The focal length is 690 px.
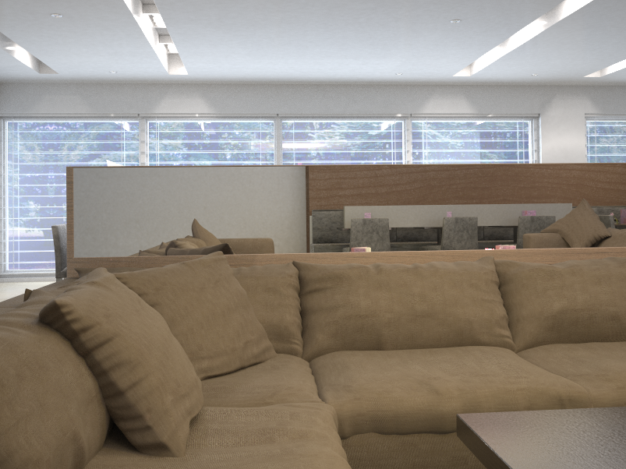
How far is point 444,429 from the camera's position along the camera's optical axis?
66.8 inches

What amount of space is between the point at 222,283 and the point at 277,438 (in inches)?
28.6

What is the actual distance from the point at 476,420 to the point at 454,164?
4.33ft

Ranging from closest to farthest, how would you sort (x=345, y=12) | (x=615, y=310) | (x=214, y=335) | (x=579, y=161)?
(x=214, y=335) < (x=615, y=310) < (x=345, y=12) < (x=579, y=161)

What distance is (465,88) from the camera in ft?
29.9

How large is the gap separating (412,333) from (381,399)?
1.64 feet

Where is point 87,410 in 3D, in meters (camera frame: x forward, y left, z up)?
(1.24, 0.40, -0.31)

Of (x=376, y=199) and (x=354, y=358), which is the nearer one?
(x=354, y=358)

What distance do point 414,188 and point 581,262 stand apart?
634 millimetres

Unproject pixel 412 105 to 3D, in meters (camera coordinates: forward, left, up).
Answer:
(9.07, -1.32, 1.71)

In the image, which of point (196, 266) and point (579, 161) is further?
point (579, 161)

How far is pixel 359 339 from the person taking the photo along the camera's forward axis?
2.17 m

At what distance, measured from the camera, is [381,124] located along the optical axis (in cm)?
920

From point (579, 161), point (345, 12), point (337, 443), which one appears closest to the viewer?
point (337, 443)

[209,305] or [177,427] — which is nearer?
[177,427]

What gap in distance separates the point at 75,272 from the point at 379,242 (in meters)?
1.09

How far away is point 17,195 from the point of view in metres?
8.82

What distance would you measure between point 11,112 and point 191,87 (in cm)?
226

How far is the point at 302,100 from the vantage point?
894cm

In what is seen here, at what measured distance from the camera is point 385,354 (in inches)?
83.7

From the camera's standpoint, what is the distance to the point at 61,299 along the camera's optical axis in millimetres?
1255

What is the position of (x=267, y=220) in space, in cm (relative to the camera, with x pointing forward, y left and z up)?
(250, 17, 5)

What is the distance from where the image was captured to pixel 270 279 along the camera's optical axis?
2235 mm
